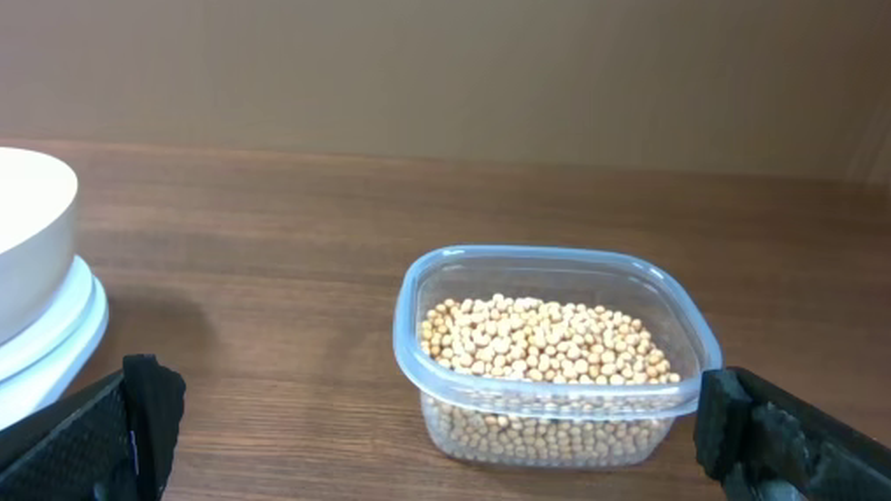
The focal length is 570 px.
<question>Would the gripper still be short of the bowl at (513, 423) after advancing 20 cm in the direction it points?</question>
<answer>no</answer>
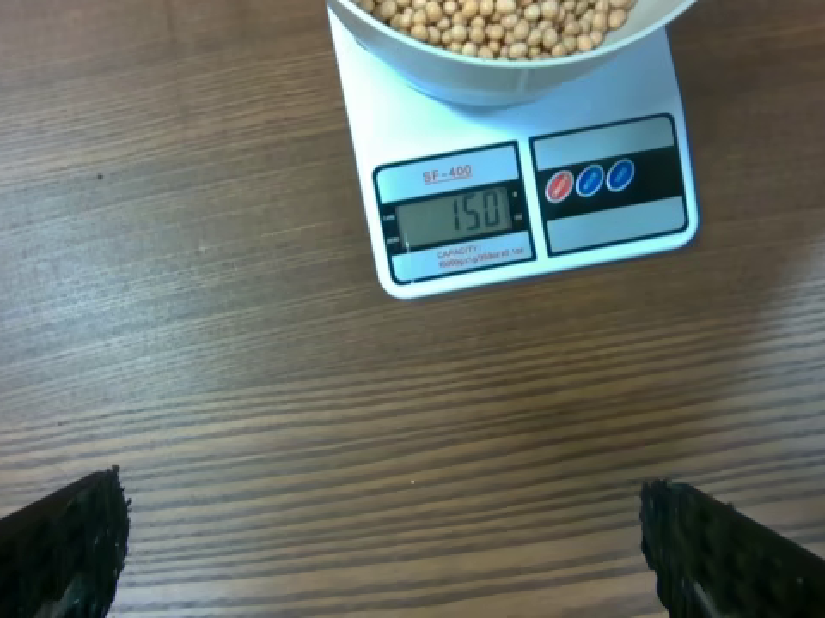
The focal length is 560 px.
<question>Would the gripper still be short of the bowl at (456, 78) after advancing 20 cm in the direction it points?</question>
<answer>no</answer>
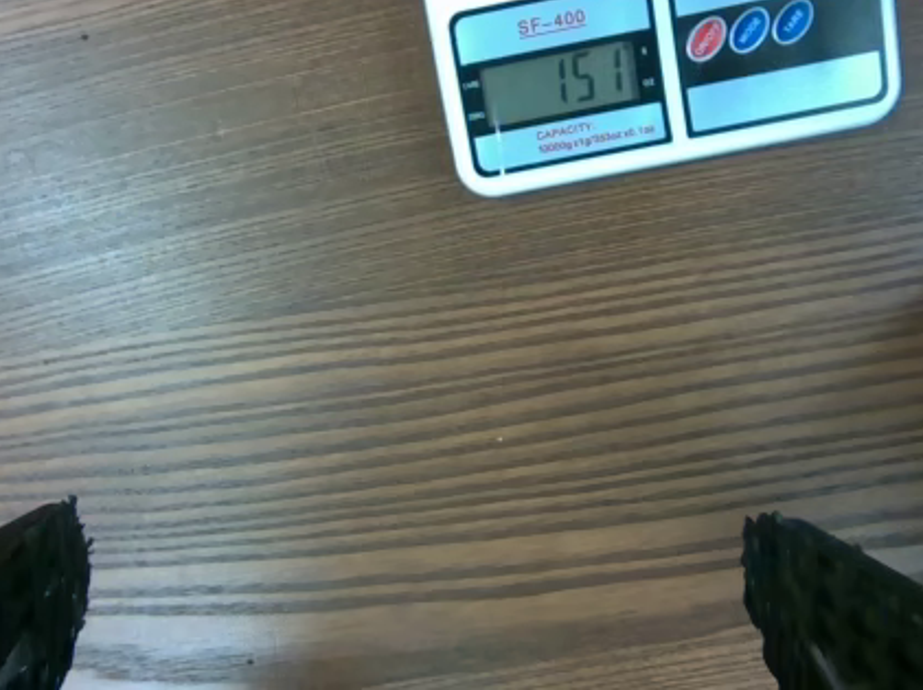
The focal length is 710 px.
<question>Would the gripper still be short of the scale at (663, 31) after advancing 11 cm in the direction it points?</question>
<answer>yes</answer>
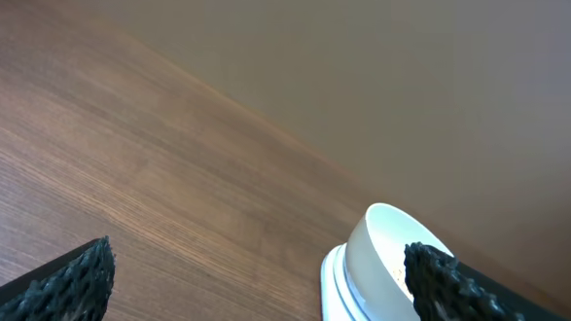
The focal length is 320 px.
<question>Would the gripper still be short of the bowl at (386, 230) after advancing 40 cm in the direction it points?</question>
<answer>no</answer>
